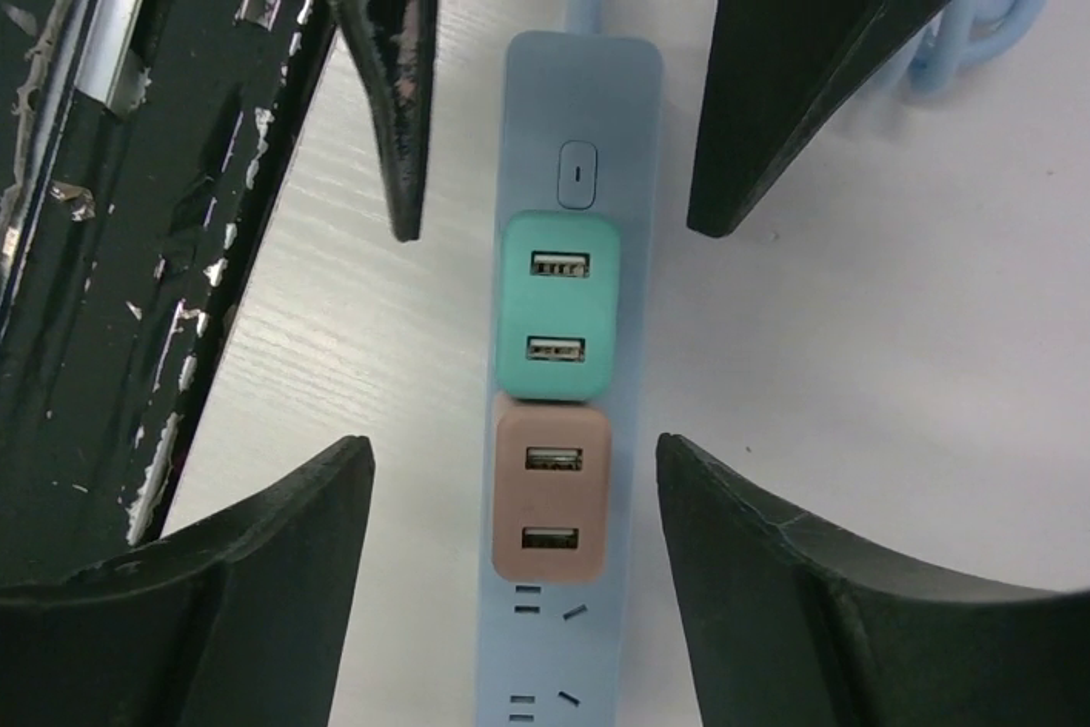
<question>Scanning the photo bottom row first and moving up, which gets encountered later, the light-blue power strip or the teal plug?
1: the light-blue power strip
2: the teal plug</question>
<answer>1: the light-blue power strip</answer>
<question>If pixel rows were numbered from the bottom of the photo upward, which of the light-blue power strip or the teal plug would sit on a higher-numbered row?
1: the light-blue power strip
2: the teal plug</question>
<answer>1: the light-blue power strip</answer>
